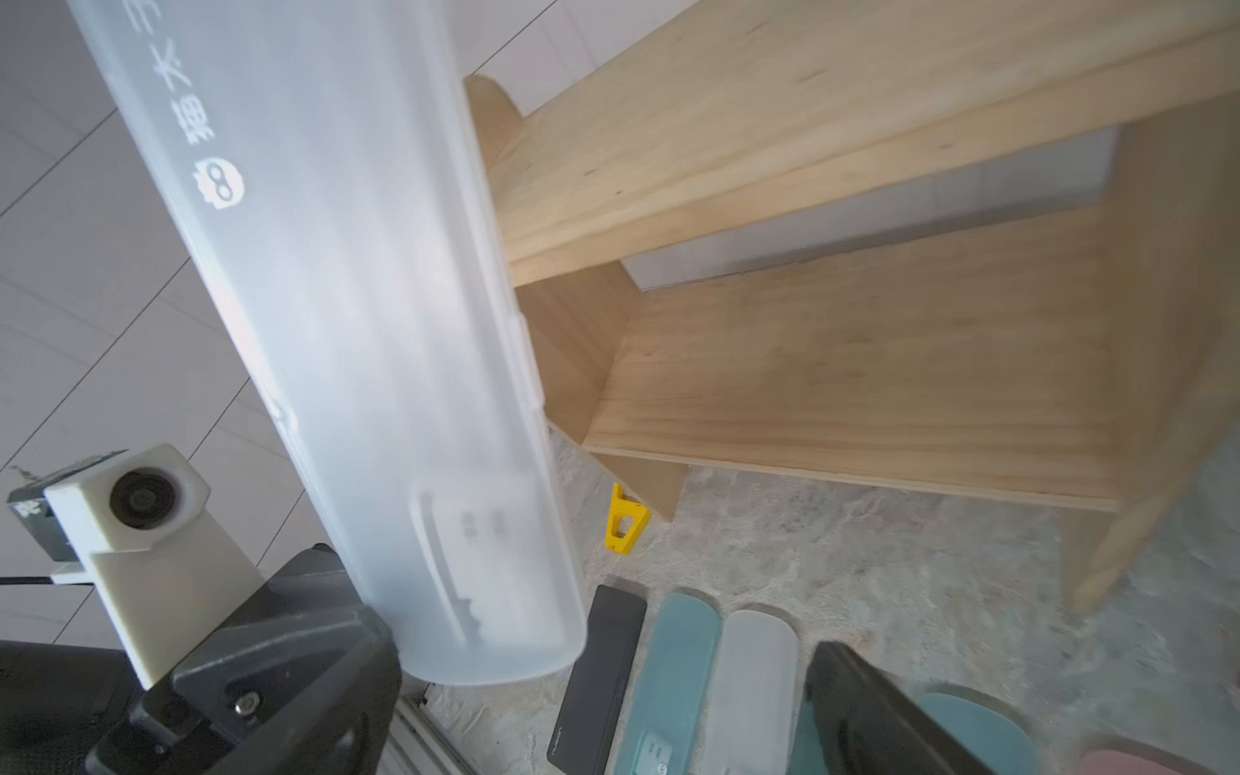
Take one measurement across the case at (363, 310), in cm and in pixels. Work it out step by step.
True span ≈ 7.0 cm
Opposite edges: (246, 368), (498, 244)
Apparent span = √((498 − 246)² + (368 − 244)²) = 281 px
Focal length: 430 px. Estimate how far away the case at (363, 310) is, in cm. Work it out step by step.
Distance from the camera = focal length × true span ÷ apparent span = 430 × 7.0 ÷ 281 = 10.7 cm
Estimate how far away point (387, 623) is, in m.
0.156
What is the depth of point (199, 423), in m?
0.560
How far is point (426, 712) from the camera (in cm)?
70.7
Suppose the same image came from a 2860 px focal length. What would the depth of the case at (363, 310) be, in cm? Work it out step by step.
Distance from the camera = focal length × true span ÷ apparent span = 2860 × 7.0 ÷ 281 = 71.2 cm
